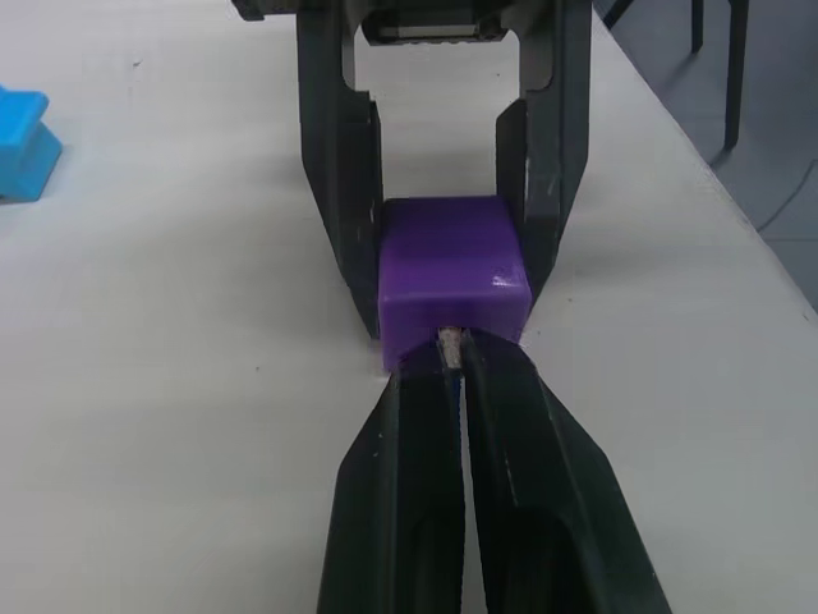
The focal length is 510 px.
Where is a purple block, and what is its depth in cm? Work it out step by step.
Location: (453, 271)
Opposite edges: (379, 285), (525, 274)
Apparent span = √((525 − 379)² + (285 − 274)²) = 146 px
True span ≈ 2.9 cm
Distance = focal length × true span ÷ apparent span = 510 × 2.9 ÷ 146 = 10.1 cm
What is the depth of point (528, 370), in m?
0.079
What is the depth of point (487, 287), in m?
0.097
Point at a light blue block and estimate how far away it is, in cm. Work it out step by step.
Location: (30, 147)
Opposite edges: (30, 92), (30, 200)
Apparent span = 200 − 92 = 108 px
True span ≈ 3.3 cm
Distance = focal length × true span ÷ apparent span = 510 × 3.3 ÷ 108 = 15.6 cm
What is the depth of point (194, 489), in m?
0.102
